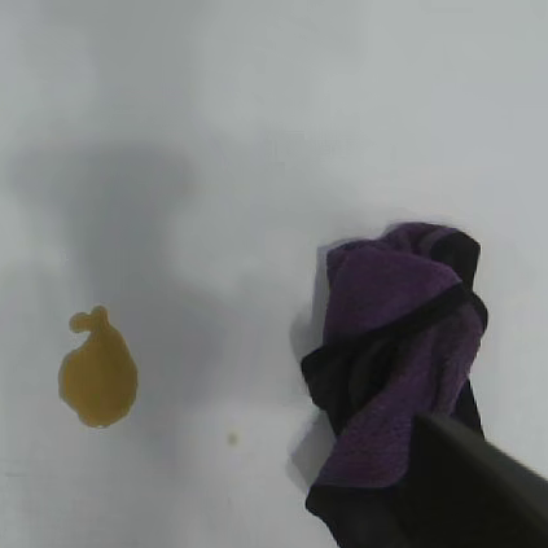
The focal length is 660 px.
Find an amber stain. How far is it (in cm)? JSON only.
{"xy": [99, 376], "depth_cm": 32.5}
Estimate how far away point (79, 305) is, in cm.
33.2
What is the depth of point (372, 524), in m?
0.253
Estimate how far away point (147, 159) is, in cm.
32.8
